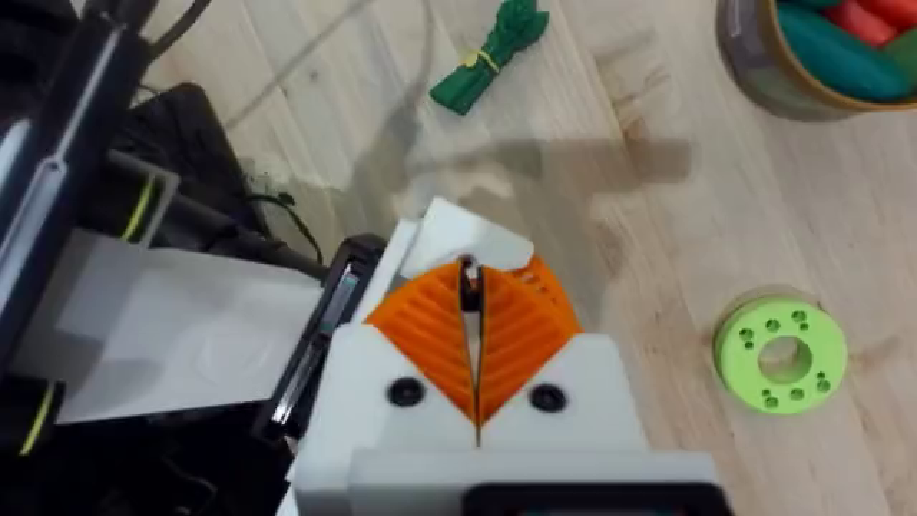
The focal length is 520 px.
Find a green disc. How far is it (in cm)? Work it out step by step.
Location: (788, 389)
Edges: (780, 297), (780, 413)
Apparent size = 413 − 297 = 116 px
Real size ≈ 8.9 cm
Distance from the camera = focal length × real size / apparent size = 520 × 8.9 / 116 = 39.9 cm
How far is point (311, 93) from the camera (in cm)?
41.1
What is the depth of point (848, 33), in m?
0.296
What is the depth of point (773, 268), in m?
0.396
